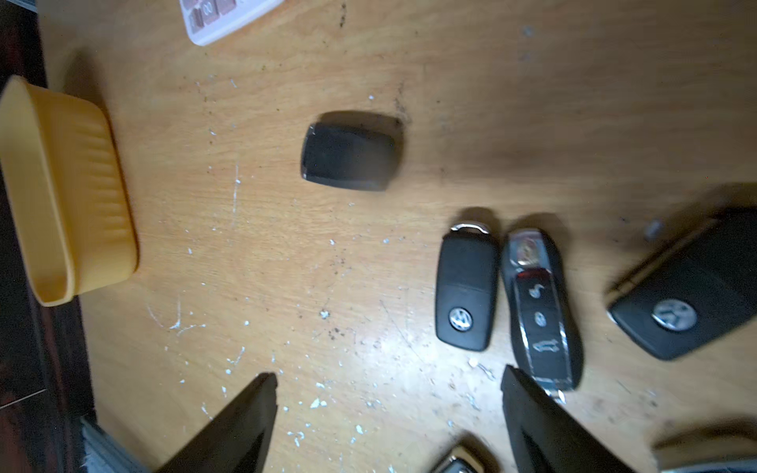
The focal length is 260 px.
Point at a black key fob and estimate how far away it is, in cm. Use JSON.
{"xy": [469, 255], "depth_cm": 14.4}
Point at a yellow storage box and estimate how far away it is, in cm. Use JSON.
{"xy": [85, 258], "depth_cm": 30.1}
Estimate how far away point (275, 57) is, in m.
0.210
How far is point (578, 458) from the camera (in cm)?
6.2
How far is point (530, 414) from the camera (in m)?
0.083
